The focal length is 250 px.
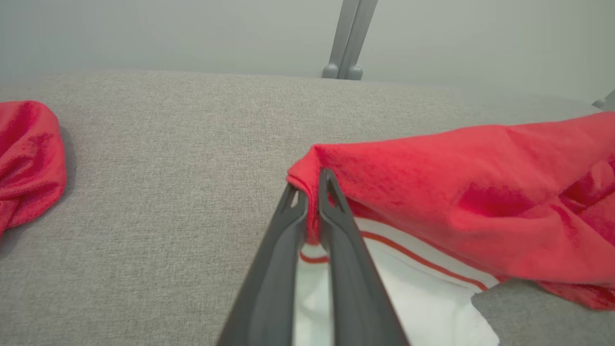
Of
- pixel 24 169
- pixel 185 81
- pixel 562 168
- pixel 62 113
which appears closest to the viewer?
pixel 562 168

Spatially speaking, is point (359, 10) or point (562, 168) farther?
point (359, 10)

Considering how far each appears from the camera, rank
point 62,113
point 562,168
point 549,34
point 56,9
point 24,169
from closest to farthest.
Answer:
point 562,168 → point 24,169 → point 62,113 → point 56,9 → point 549,34

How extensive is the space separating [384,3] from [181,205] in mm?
576

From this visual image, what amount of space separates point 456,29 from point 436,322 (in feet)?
2.200

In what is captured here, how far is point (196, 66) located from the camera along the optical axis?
0.567 m

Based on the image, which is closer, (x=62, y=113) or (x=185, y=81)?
(x=62, y=113)

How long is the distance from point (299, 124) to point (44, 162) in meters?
0.210

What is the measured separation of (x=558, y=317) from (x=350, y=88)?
30.1cm

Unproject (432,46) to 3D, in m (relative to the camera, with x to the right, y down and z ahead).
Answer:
(0.312, -0.316, 0.610)

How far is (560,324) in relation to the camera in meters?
0.178

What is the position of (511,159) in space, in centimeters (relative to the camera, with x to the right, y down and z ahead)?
(10.4, -0.7, 12.6)

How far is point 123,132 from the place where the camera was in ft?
0.718

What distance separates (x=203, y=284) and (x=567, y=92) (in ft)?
3.834

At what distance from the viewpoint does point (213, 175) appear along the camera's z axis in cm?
20.5

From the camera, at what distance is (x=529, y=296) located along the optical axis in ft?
0.609

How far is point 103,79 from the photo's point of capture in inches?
10.74

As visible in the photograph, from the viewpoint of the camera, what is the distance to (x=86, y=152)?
0.657 ft

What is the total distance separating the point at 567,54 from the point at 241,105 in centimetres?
94.8

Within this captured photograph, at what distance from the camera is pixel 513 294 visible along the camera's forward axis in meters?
0.185

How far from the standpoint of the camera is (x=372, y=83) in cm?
36.0

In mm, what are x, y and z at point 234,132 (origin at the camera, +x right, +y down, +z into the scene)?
(-71, -40, 239)

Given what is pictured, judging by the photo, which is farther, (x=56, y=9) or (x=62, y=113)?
(x=56, y=9)
